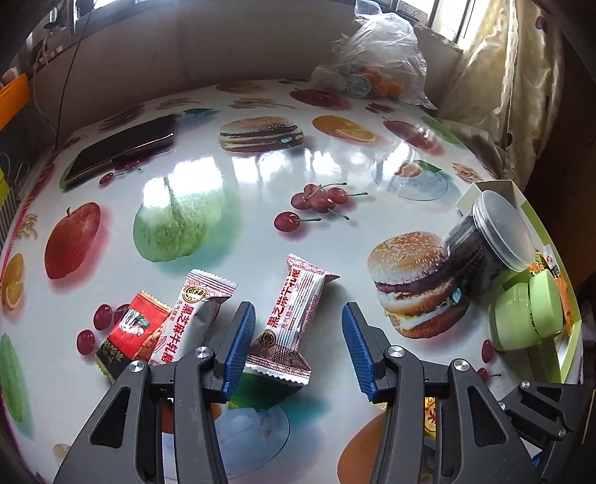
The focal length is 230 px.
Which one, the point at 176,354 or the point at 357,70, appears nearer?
the point at 176,354

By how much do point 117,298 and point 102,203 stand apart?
0.350ft

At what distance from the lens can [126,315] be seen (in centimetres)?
10.5

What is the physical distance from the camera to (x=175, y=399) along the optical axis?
5.1 centimetres

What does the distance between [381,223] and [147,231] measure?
0.184 m

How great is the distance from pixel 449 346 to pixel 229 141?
27.1 centimetres

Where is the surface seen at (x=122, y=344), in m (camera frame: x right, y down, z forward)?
(-0.094, 0.051, 0.090)

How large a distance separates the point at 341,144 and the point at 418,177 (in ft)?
0.305

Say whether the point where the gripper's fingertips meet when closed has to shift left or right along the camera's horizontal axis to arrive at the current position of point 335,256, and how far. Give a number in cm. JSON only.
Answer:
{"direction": "right", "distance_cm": 2.7}

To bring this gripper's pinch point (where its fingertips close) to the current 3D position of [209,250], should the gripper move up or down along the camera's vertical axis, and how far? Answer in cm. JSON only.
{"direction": "up", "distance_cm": 3.5}

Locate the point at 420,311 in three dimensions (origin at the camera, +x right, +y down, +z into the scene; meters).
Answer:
(0.085, 0.042, 0.137)

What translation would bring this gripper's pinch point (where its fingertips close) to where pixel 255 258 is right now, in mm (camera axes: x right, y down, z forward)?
(-26, -29, 15)

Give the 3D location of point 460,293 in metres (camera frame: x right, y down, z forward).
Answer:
(0.133, 0.035, 0.148)

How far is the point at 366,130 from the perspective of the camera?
0.857 ft

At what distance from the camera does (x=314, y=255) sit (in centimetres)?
15.2

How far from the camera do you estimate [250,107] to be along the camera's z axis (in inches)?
10.50

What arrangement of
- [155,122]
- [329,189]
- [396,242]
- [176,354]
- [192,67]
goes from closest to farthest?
[176,354] < [396,242] < [329,189] < [155,122] < [192,67]

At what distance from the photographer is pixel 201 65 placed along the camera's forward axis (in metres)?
0.300

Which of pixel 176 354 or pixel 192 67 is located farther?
pixel 192 67

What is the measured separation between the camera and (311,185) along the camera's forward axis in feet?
0.616

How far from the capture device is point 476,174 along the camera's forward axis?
0.839ft

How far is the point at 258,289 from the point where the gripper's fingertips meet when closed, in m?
0.026

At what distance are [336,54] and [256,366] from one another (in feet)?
1.459

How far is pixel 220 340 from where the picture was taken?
0.087 m

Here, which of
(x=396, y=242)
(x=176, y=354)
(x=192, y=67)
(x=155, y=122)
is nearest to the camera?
(x=176, y=354)

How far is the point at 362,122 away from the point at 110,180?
0.320 metres

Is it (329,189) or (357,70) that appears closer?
(329,189)
